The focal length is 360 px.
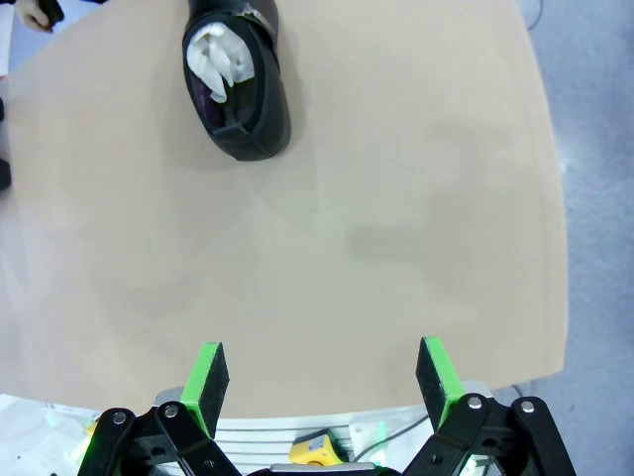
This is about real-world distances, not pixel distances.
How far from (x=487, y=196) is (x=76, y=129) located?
511mm

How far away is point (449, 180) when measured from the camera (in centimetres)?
34.2

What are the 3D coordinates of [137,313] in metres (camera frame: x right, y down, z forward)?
(-0.233, 0.088, 0.425)

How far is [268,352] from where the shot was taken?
405 millimetres

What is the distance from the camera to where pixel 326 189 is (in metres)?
0.361

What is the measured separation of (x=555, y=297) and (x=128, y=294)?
1.708ft

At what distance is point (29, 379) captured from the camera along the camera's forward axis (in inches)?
19.88

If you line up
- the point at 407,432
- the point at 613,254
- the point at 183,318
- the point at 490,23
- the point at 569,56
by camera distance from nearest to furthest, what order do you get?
the point at 490,23
the point at 183,318
the point at 407,432
the point at 569,56
the point at 613,254

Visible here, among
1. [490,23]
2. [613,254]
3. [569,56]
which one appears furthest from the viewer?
[613,254]

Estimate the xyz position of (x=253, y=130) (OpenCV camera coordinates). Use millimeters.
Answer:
(-51, -94, 279)

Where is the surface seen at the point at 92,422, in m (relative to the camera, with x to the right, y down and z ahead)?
(-0.526, 0.415, 0.659)

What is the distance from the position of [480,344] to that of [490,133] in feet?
0.752

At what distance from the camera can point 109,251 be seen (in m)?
0.414

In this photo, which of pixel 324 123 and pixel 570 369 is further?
pixel 570 369

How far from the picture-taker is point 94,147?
0.391m

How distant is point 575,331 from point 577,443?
684 mm

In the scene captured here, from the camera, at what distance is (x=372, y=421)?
539mm

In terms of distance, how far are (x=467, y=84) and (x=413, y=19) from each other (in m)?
0.089

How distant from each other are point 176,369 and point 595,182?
4.843 feet

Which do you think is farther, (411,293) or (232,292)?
(232,292)

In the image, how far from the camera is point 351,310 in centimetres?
38.1

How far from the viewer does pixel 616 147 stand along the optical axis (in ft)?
3.405

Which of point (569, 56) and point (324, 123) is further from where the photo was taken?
point (569, 56)
